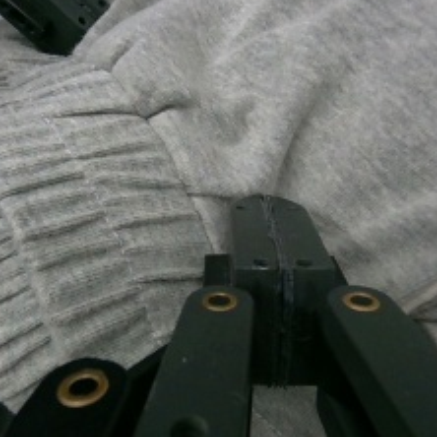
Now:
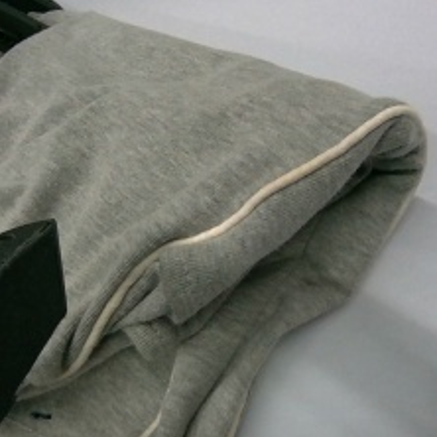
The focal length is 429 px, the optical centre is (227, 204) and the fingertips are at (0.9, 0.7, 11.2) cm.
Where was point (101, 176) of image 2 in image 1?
[375, 99]
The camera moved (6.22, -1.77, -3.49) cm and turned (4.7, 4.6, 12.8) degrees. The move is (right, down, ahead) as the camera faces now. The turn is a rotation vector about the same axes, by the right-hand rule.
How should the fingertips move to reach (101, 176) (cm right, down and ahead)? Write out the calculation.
In image 1: (375, 99)
Lens distortion: small
With the camera's turn undone = (375, 99) rotated by (-4.7, -4.6, -12.8) degrees = (314, 112)
Disparity in x = 314 - 101 = 213 px
Pixels from centre = 314 - 227 = 87 px
Depth = (focal length · move right - pixels from centre · move ahead) / disparity = (429 · 6.22 - 87 · (-3.49)) / 213 = (2668.38 - (-303.63)) / 213 = 2972.01 / 213 = 14.0 cm
Right of the camera = (x - centre x) · depth / focal length = (101 - 227) · 14.0 / 429 = -4.1 cm
Down from the camera = (y - centre y) · depth / focal length = (176 - 204) · 14.0 / 429 = -0.9 cm
From the fingertips = (right, down, depth) - fingertips = (-4.1, -0.9, 14.0) - (0.9, 0.7, 11.2) = (-5.0, -1.6, 2.8) cm
Between the fingers? no
